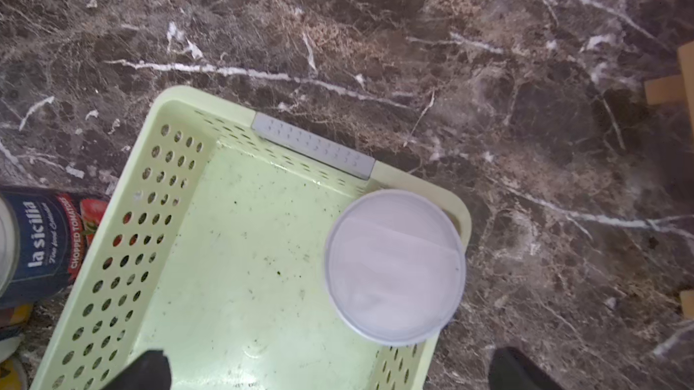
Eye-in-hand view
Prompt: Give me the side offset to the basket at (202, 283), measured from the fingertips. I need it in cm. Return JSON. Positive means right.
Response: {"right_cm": -10.5}

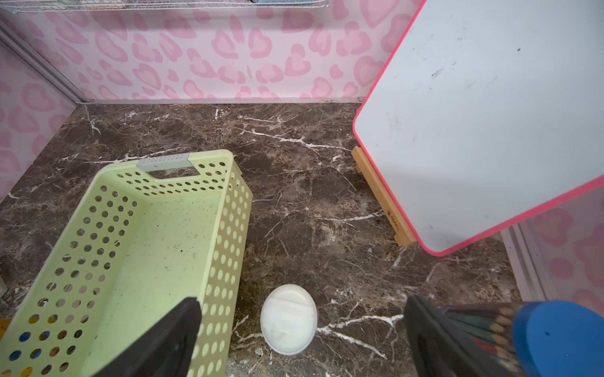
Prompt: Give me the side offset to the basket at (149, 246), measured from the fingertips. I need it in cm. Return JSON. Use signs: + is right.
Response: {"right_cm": -22.4}

